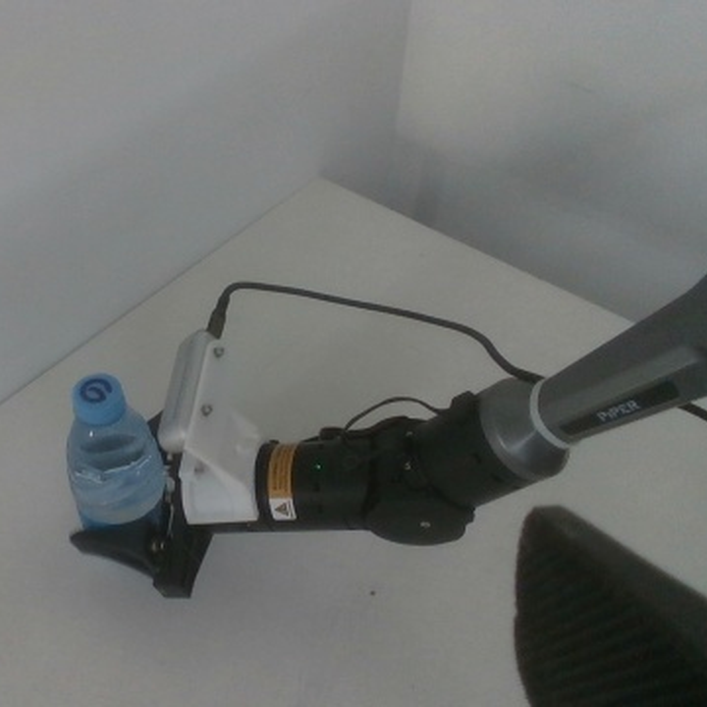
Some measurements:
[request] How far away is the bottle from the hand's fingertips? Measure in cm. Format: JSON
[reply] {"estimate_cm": 44.8}
